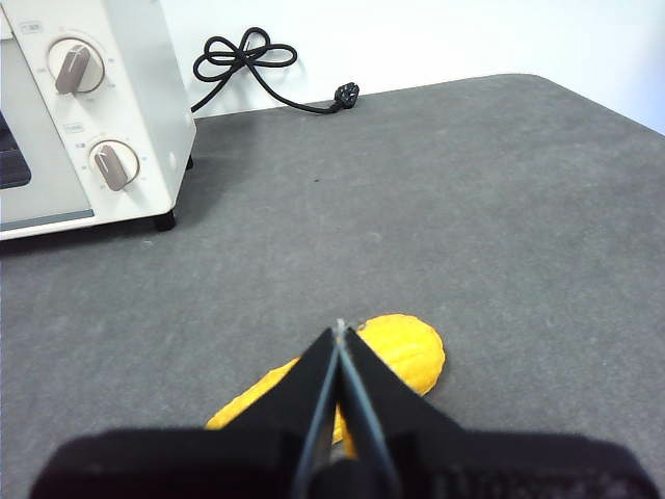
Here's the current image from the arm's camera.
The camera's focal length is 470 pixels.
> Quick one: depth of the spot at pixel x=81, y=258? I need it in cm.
40.7 cm
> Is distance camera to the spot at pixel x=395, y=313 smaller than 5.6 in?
no
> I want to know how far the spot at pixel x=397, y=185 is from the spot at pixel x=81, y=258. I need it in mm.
300 mm
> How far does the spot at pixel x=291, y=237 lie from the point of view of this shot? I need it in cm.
41.0 cm
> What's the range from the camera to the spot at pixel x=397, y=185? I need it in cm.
47.8 cm
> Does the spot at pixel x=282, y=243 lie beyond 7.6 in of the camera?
yes
